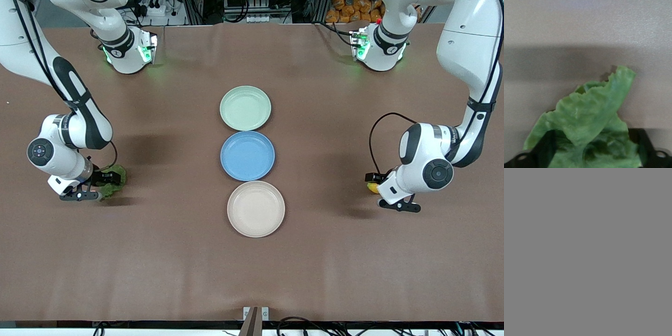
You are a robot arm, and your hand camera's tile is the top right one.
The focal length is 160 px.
The distance from the fingertips to the leaf @ (x=589, y=121) is thirty-nine millimetres.
